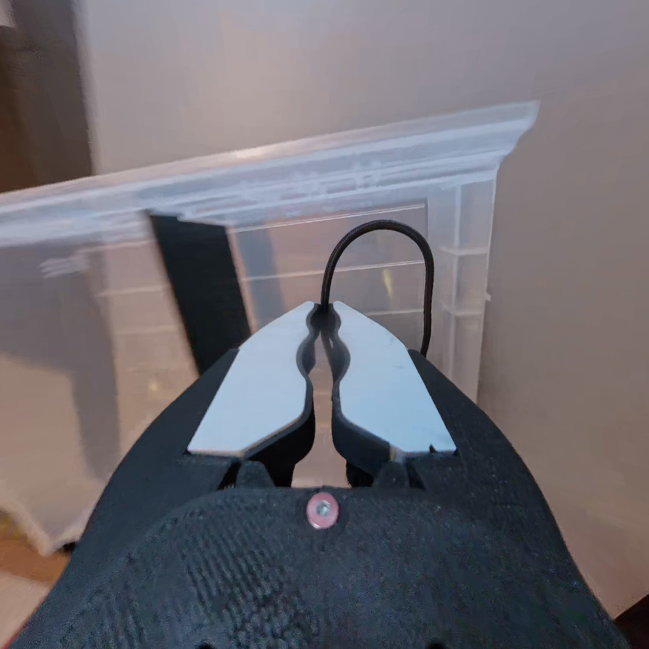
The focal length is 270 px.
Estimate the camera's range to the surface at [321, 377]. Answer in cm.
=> 22.8 centimetres
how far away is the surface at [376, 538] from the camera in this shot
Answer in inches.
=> 1.8 inches
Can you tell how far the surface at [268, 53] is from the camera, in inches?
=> 6.0 inches
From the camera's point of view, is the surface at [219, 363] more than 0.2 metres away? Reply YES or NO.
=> NO
